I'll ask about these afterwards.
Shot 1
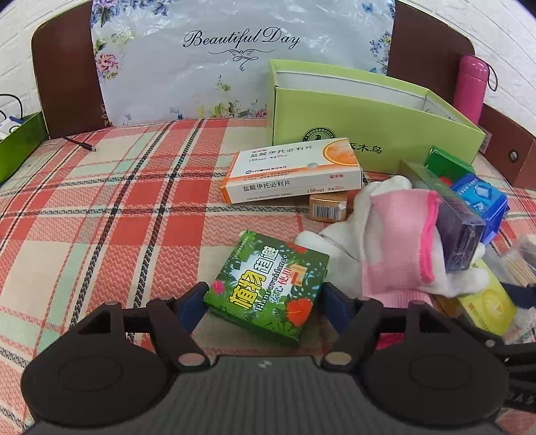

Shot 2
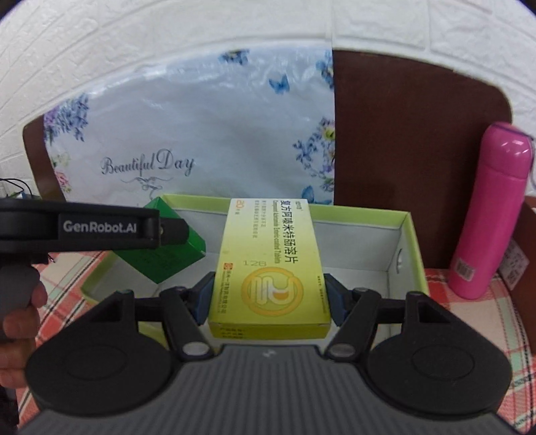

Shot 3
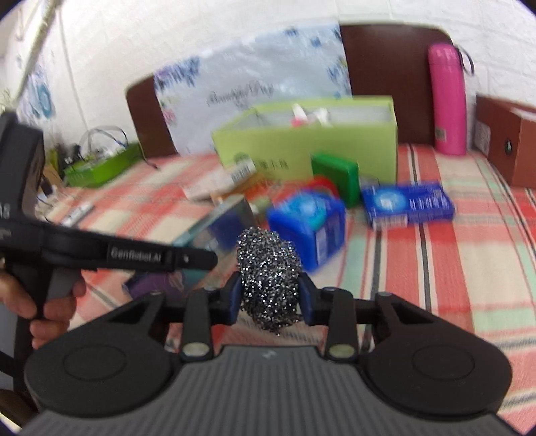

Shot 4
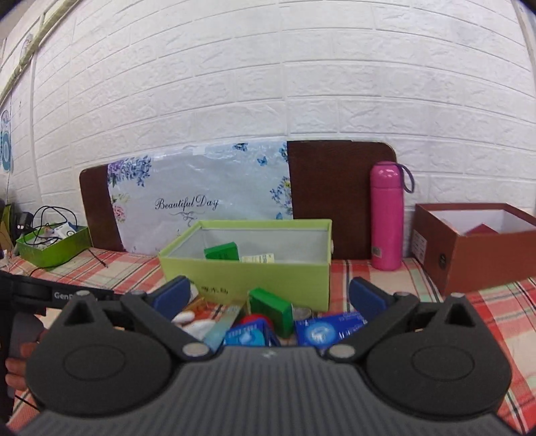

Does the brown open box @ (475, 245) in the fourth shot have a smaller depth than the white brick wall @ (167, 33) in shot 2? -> no
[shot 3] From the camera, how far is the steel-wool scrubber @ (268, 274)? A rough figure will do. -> approximately 13 centimetres
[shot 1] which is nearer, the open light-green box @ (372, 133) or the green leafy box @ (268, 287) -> the green leafy box
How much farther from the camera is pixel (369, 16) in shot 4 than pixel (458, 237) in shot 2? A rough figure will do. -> 11 centimetres
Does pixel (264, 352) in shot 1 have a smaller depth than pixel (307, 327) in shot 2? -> no
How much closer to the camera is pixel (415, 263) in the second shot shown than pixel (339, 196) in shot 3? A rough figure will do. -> 12 centimetres
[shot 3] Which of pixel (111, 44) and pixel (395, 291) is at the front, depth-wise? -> pixel (395, 291)
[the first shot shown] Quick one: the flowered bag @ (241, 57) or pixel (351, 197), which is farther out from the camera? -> the flowered bag @ (241, 57)
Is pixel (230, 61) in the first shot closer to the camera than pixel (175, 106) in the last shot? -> yes
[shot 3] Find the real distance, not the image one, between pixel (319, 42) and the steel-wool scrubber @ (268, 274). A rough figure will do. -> approximately 45 centimetres
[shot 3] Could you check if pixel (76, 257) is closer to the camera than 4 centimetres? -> no
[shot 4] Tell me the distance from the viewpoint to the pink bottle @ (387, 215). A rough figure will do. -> approximately 41 centimetres
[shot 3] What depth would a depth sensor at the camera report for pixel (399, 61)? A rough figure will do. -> approximately 34 centimetres
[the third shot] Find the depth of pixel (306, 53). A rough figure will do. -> approximately 40 centimetres
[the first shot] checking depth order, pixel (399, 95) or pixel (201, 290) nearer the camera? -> pixel (201, 290)
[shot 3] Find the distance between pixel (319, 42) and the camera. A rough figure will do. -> approximately 38 centimetres
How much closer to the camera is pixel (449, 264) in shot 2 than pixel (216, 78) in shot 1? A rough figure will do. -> 6 centimetres
